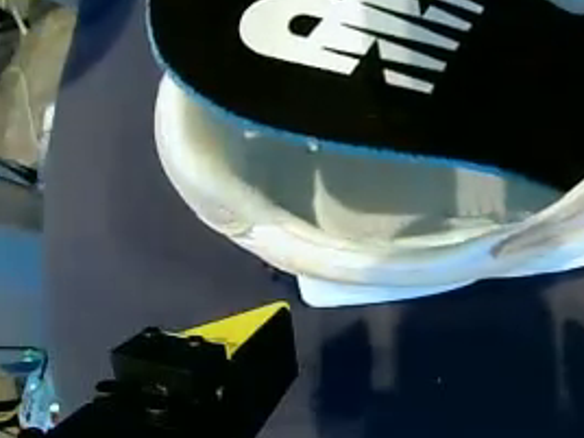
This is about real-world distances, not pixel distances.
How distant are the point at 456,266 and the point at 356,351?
10.5 centimetres

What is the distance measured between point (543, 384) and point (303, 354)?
0.350 ft

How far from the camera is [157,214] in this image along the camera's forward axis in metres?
0.252

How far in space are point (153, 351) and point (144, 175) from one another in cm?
19.0

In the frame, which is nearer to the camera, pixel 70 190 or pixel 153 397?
pixel 153 397

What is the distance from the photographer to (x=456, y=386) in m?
0.180

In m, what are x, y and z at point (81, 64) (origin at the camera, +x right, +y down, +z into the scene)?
(-0.166, -0.102, 0.306)

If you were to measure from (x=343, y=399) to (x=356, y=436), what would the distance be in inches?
0.74

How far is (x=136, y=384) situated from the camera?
0.255 ft

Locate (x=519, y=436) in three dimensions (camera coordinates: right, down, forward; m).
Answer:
(0.088, 0.099, 0.166)

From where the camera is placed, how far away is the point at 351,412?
0.196 meters

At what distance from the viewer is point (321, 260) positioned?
117mm

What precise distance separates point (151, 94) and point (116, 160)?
4.5 cm

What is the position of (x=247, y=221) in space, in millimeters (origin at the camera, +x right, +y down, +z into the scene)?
(-11, 1, 114)

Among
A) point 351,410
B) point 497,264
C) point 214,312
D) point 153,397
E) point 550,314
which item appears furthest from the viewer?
point 214,312

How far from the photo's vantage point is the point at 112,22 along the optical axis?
301mm

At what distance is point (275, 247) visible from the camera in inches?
4.64

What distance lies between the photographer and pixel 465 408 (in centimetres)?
17.7

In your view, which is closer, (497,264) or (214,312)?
(497,264)

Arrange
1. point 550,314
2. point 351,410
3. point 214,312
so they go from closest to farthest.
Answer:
point 550,314 → point 351,410 → point 214,312

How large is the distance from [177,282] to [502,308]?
0.531 ft

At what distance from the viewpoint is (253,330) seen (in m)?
0.101

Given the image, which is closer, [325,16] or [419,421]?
[325,16]
